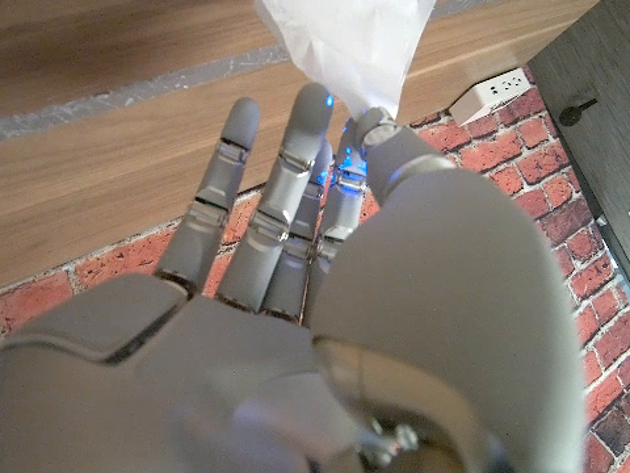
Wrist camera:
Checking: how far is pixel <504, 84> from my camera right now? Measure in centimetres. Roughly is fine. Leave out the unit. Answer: 60
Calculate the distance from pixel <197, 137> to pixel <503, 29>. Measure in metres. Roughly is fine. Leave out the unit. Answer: 0.43
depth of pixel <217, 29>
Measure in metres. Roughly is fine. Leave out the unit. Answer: 0.19
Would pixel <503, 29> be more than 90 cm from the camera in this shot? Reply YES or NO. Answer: NO
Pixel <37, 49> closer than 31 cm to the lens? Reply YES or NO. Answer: YES
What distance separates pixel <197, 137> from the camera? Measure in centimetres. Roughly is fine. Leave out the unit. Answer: 28
